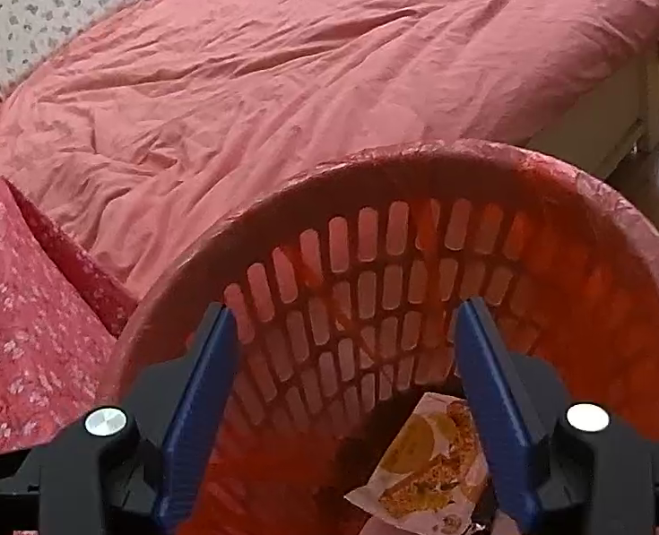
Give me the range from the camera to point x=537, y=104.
About 71.7 cm.
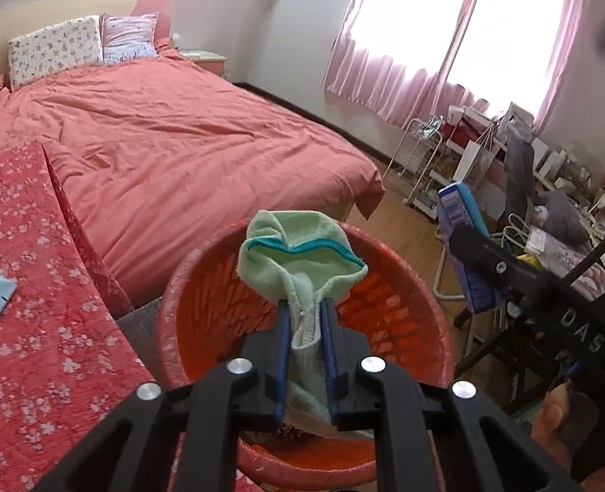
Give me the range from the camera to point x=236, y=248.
About 31.0 cm.
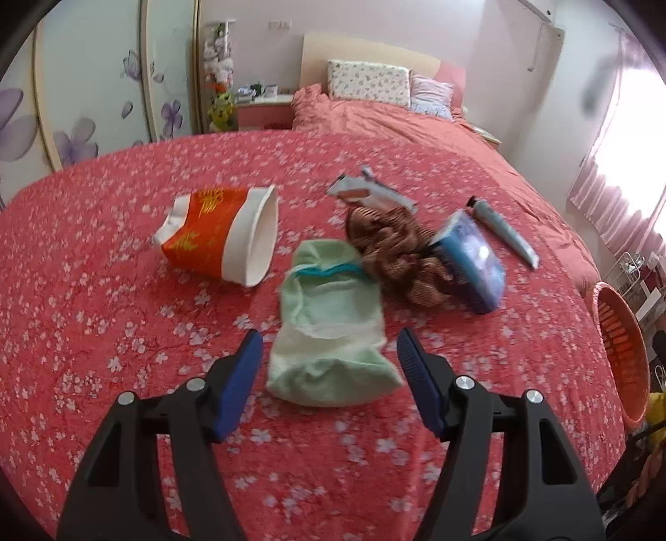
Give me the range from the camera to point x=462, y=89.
About 170.2 cm.
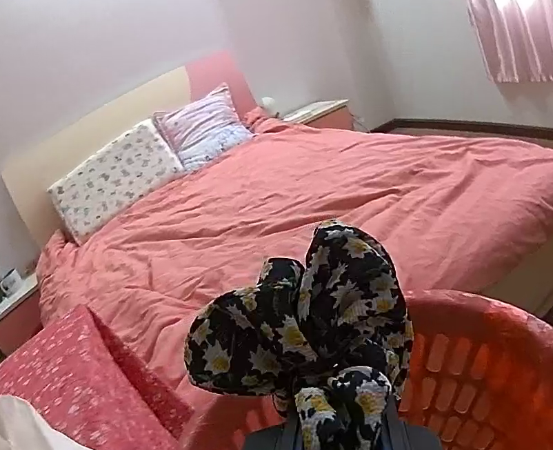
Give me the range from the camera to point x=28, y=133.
About 202.5 cm.
